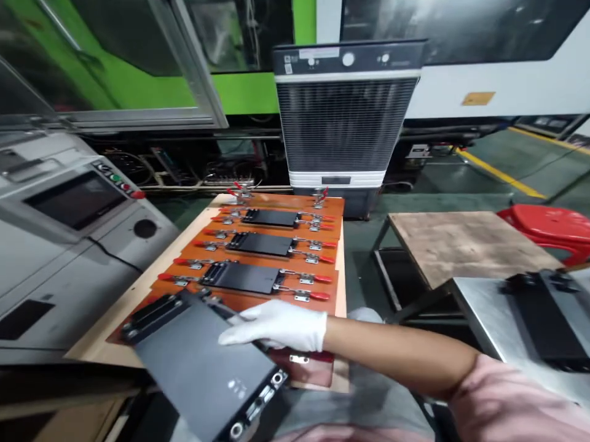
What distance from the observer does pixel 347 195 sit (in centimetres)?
124.5

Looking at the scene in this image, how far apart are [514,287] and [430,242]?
13.99 inches

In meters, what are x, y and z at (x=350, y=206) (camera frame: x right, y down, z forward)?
(0.399, -0.136, 1.352)

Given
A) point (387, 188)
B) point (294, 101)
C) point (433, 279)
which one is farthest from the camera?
point (387, 188)

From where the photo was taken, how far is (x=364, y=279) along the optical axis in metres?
1.154

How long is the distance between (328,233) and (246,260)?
0.969 ft

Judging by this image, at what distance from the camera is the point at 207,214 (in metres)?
0.847

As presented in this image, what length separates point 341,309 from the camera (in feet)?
1.548

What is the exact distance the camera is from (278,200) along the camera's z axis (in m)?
0.882

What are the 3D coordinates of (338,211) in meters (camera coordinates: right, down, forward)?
(0.177, -0.049, 0.778)

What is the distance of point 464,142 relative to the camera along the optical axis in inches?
53.68

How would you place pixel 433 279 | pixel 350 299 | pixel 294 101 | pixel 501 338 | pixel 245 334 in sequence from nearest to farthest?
pixel 245 334
pixel 501 338
pixel 433 279
pixel 294 101
pixel 350 299

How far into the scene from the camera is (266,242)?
620mm

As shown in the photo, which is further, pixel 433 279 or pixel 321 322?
pixel 433 279

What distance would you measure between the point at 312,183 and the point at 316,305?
0.953 metres

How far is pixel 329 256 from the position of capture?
0.596 m

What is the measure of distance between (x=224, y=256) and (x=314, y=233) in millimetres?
305

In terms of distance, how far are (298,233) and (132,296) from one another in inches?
20.99

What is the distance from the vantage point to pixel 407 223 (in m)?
0.838

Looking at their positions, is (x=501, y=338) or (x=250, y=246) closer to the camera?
(x=501, y=338)

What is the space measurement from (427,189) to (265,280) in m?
1.992

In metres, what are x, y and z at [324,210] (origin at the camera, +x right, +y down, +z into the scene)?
(0.125, -0.056, 0.789)

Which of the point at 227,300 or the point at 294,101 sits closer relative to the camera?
the point at 227,300
